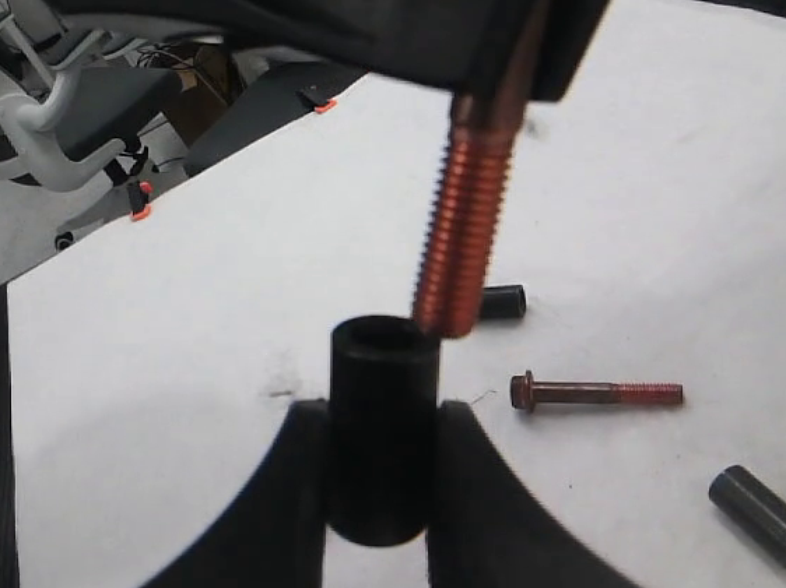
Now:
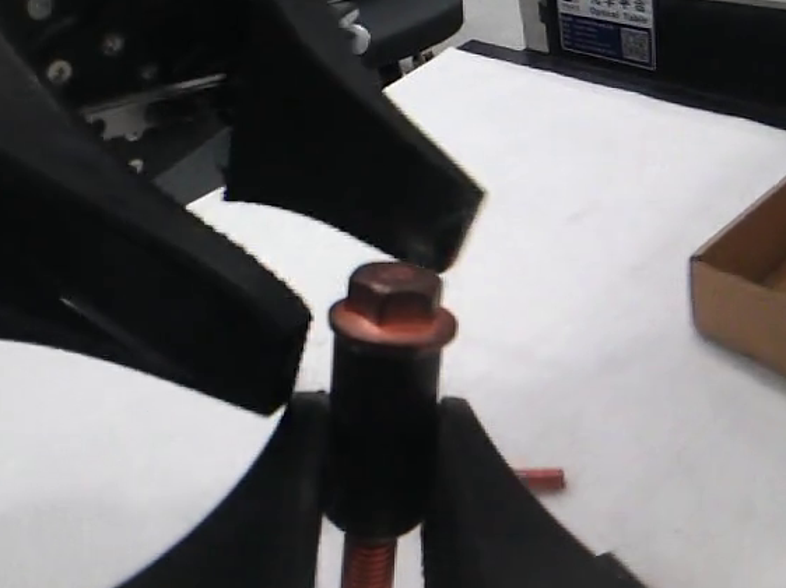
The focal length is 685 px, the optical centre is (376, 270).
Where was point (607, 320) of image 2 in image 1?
[734, 236]
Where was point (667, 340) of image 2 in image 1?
out of view
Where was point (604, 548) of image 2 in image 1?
[728, 466]
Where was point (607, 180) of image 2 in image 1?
[735, 91]
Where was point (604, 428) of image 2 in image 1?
[730, 345]
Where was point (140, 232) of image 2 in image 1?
moved
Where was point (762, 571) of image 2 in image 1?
out of view
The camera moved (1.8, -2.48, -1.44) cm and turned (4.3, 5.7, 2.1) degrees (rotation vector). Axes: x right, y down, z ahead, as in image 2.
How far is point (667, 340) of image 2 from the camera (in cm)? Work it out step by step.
Match in image 1: out of view, so can't triangulate
Depth ~ 36.7 cm
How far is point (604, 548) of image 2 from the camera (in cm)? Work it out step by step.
Match in image 1: (728, 466)
Lens distortion: small
Without the rotation = (728, 466) rotated by (-4.3, -5.7, -2.1) degrees = (660, 501)
Disparity in x = 660 - 604 = 56 px
Pixels from centre = 660 - 376 = 284 px
Depth = (focal length * move right - pixels from centre * move ahead) / disparity = (685 * 1.8 - 284 * (-1.44)) / 56 = (1233 - (-408.96)) / 56 = 1641.96 / 56 = 29.3 cm
